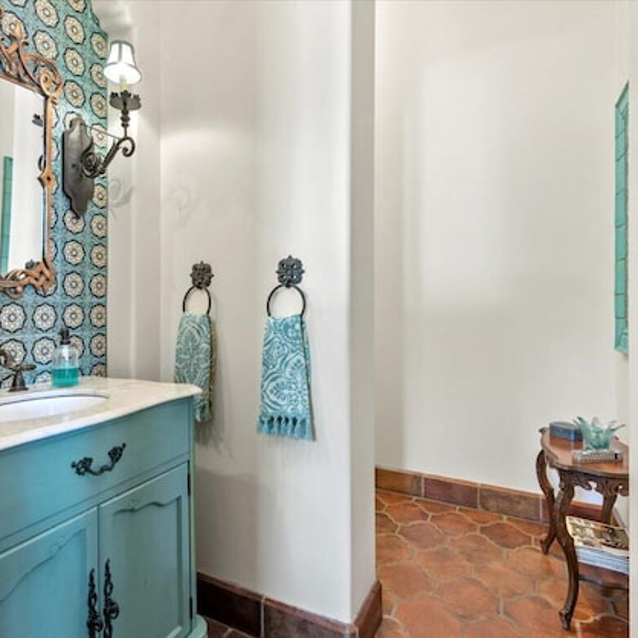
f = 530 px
How far apart are the teal patterned towel near (x=286, y=379) and the soap dispenser near (x=64, y=362) in real space, point to point, in feet?
A string stretched from the teal patterned towel near (x=286, y=379) to the soap dispenser near (x=64, y=362) would measure 2.2 feet.

How much distance separates the camera from the wooden side table near (x=560, y=504), in feet?
From the viewpoint of this photo, the wooden side table near (x=560, y=504) is 6.1 feet away.

depth check: the spot at pixel (x=136, y=188) vs the soap dispenser near (x=64, y=362), which is farther
From the camera's viewpoint, the farther of the spot at pixel (x=136, y=188) and the soap dispenser near (x=64, y=362) is the spot at pixel (x=136, y=188).

Give the depth of the teal patterned towel near (x=286, y=379) relative to the camera. (Unit: feet)
From where the picture was taken, the teal patterned towel near (x=286, y=379) is about 5.4 feet away.

What's the depth to the spot at pixel (x=35, y=513), in feet?
The estimated depth of the spot at pixel (x=35, y=513) from the camera is 3.8 feet.

How far away from the viewer does the spot at pixel (x=286, y=422) sit, in feet?
The range from the camera to the spot at pixel (x=286, y=422) is 5.4 feet.

What depth does the camera see the spot at pixel (x=20, y=281) at, in feet?
The spot at pixel (x=20, y=281) appears at a camera distance of 5.3 feet.

